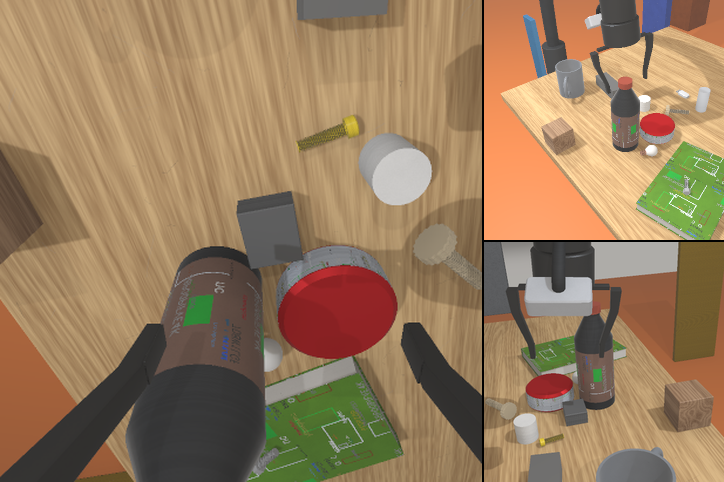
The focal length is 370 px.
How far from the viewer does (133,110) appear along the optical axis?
22.5cm

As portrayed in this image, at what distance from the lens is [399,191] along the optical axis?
0.21 metres

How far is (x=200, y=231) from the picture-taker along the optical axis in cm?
26.3

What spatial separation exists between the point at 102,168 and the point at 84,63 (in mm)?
58

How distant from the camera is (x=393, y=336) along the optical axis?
0.31 metres

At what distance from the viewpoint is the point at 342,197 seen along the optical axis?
24.6 cm

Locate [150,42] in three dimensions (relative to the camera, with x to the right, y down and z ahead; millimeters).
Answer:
(-47, -105, 208)

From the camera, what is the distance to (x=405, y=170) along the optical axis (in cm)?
20.1

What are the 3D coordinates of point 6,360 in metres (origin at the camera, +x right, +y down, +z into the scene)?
(-0.874, 0.452, 1.509)

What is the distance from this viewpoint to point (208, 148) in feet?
0.77

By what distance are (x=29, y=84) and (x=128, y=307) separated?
16.0 centimetres

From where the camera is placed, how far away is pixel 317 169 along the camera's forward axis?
0.24 metres

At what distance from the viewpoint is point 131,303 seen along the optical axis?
296 millimetres

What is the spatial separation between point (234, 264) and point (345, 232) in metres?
0.08

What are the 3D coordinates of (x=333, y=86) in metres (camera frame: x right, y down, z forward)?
(0.054, -0.089, 0.213)
